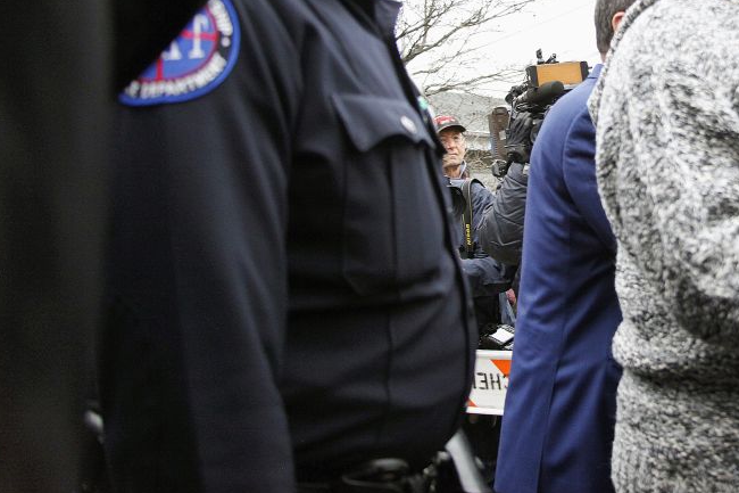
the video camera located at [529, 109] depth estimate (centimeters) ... 468
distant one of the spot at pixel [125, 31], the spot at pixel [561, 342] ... spot at pixel [561, 342]
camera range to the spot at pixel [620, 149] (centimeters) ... 213
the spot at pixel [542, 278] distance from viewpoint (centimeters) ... 264
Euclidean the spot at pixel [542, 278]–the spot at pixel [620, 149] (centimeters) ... 57
